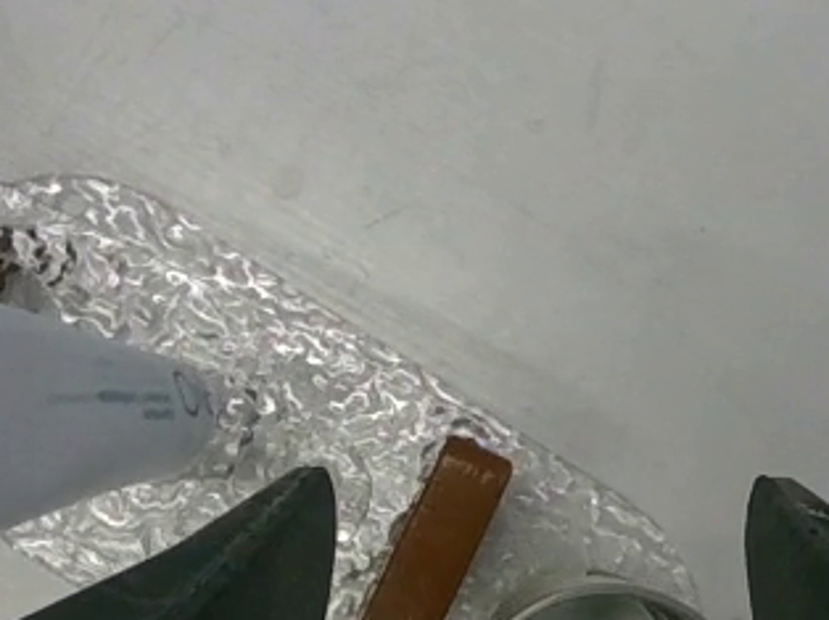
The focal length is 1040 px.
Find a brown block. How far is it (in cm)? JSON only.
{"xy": [452, 510], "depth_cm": 26.1}
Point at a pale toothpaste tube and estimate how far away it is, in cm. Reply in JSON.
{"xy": [9, 412], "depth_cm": 18.5}
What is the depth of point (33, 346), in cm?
19.7
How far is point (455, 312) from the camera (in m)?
0.349
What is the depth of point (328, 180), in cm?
34.9
